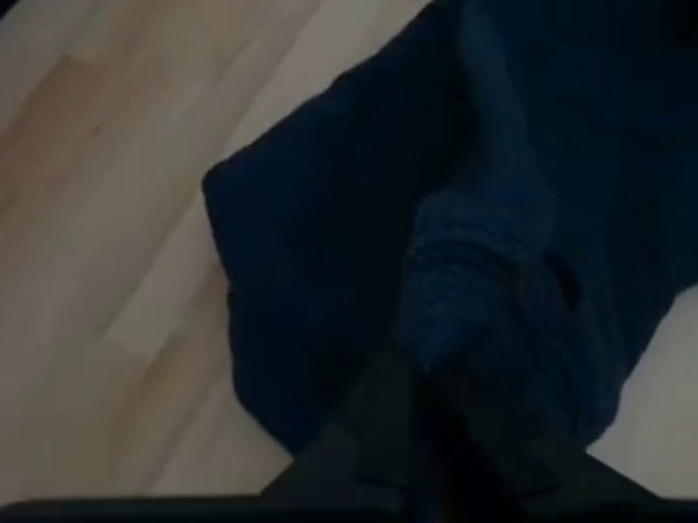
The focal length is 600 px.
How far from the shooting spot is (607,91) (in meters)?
0.256

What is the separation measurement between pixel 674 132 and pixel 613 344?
101mm

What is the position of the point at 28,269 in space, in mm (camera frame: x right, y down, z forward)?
(-130, 4, 251)

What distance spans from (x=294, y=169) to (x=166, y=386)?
9.6 centimetres

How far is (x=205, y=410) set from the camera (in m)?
0.227

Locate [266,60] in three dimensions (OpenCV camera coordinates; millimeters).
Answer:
(-38, -94, 286)

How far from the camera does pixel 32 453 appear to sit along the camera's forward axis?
22.4 centimetres

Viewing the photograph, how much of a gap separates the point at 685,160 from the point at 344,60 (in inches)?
6.23

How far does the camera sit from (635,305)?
22.7cm

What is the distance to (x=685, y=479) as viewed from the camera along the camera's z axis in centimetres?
21.1

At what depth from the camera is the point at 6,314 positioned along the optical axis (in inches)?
9.62

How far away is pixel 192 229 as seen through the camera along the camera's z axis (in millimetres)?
255

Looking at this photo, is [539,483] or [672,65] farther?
[672,65]

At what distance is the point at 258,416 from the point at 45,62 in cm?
19.8

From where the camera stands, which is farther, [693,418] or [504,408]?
[693,418]

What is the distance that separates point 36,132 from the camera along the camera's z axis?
0.904 ft

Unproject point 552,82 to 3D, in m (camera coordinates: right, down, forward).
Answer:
(0.087, -0.077, 0.254)

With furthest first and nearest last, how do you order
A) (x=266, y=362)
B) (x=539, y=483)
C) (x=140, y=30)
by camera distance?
(x=140, y=30), (x=266, y=362), (x=539, y=483)

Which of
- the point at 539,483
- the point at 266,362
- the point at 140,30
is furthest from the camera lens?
the point at 140,30

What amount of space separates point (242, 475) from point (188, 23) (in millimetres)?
211

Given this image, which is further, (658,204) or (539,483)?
(658,204)

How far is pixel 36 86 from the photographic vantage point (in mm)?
285
